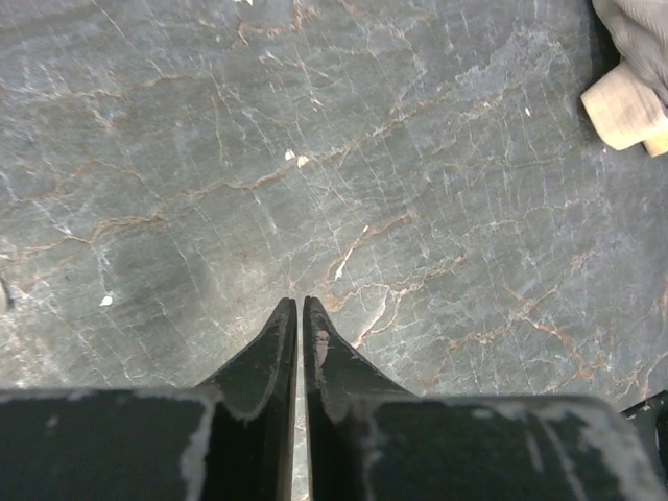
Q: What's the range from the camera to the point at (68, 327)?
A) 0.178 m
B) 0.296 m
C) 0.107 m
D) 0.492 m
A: A
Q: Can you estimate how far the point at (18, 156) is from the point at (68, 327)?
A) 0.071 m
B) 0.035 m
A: A
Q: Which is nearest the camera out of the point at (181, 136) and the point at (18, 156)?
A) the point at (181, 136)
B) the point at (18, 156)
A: B
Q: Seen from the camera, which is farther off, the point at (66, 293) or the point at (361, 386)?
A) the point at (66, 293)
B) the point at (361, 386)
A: A
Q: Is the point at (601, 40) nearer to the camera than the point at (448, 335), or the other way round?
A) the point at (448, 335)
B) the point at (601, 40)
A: A
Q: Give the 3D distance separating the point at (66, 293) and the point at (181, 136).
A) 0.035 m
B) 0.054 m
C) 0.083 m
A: C
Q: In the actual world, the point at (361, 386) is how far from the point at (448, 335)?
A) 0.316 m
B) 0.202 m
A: B
